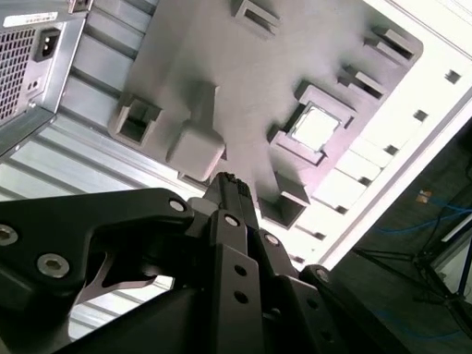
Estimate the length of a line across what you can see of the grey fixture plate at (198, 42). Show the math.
Actual size: about 21.8 cm
Opposite edges: (146, 37), (367, 122)
Size in pixels = sqrt((367 - 146)^2 + (122 - 37)^2) = 237 px
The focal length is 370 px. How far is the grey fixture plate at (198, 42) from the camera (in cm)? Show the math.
Depth = focal length * actual size / size in pixels = 370 * 21.8 / 237 = 34.0 cm
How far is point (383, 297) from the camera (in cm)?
157.7
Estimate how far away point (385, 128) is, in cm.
35.5
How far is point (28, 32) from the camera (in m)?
0.253
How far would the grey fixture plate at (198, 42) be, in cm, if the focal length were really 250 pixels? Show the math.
Depth = focal length * actual size / size in pixels = 250 * 21.8 / 237 = 23.0 cm
